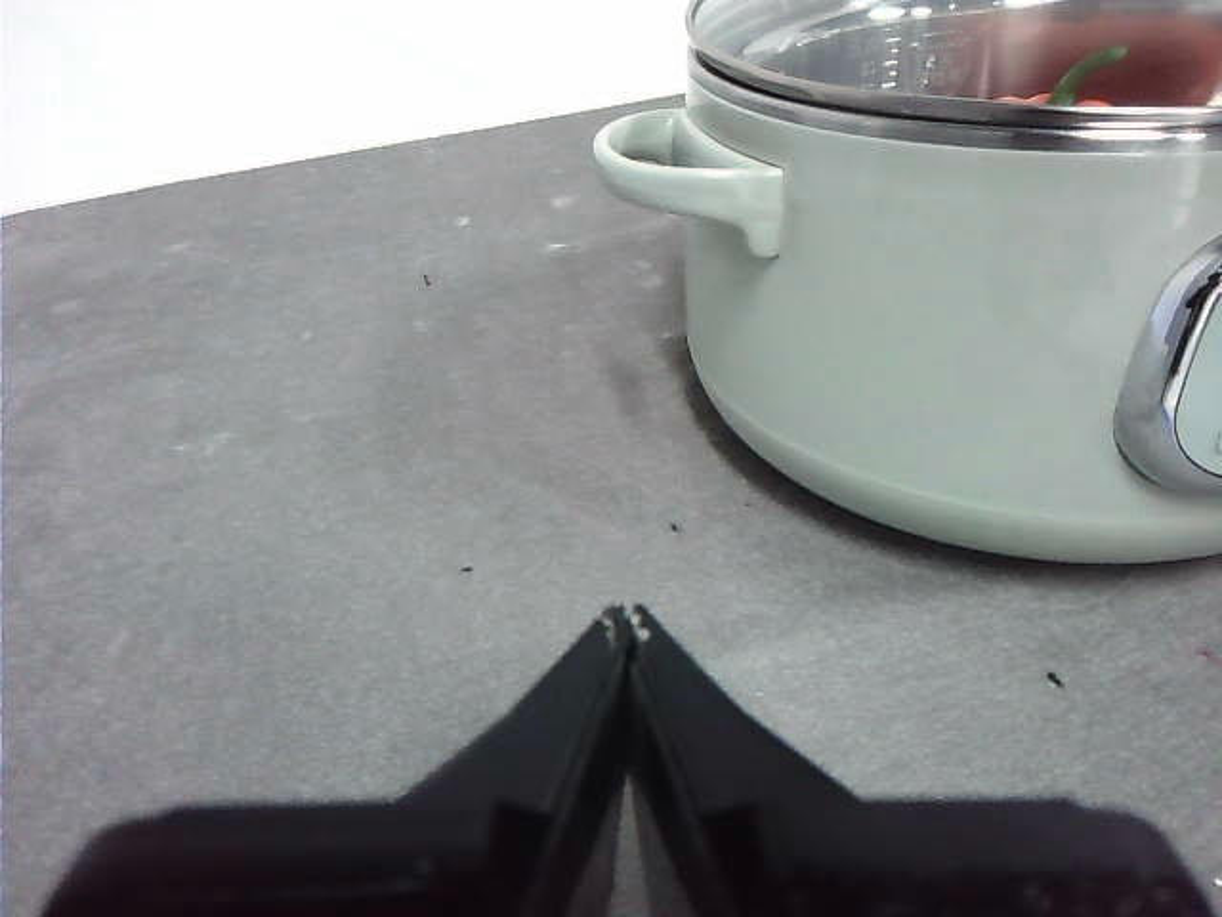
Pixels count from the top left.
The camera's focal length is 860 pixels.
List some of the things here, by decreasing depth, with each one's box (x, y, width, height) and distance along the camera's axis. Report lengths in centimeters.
1. green chili pepper: [1048, 46, 80, 61], 33.7 cm
2. pale green slow cooker: [594, 0, 628, 562], 20.8 cm

